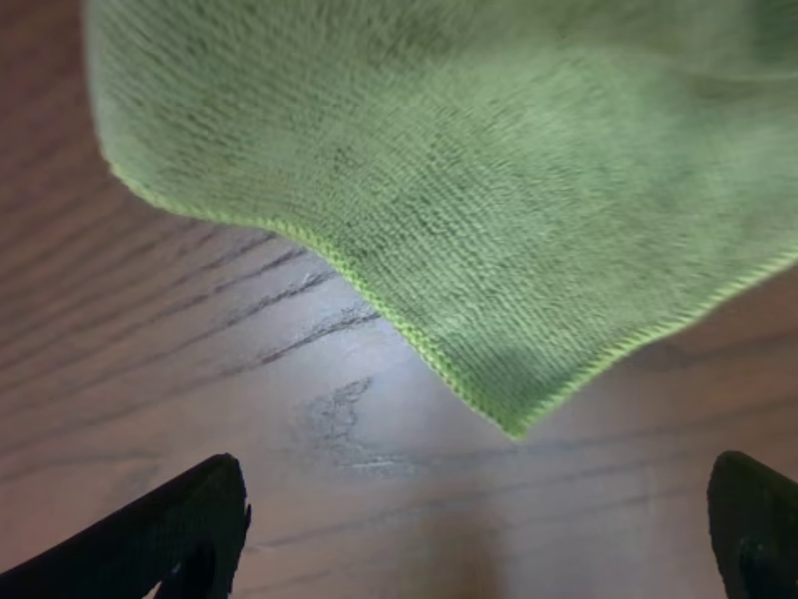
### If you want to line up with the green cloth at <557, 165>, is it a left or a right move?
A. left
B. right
B. right

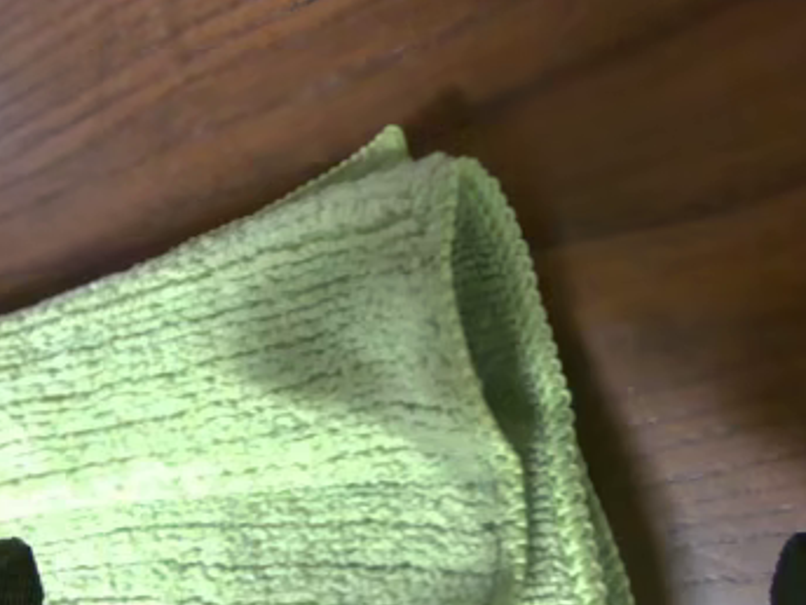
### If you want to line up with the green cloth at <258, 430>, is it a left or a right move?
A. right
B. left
B. left

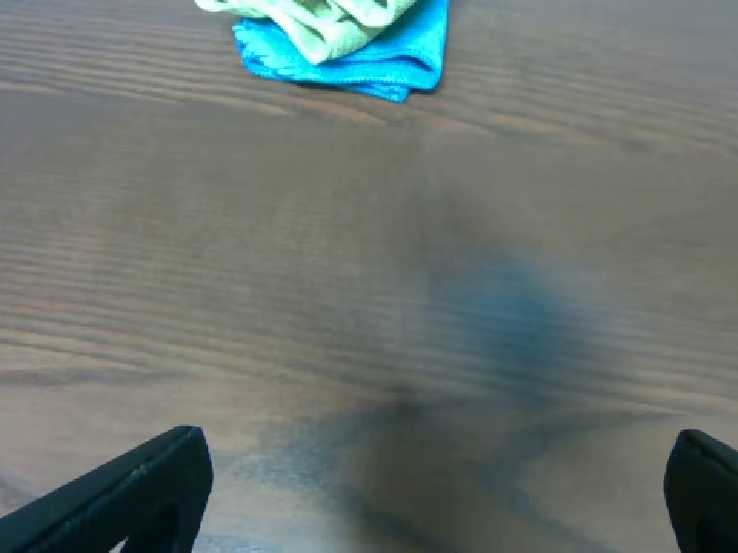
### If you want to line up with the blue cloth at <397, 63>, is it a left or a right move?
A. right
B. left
B. left

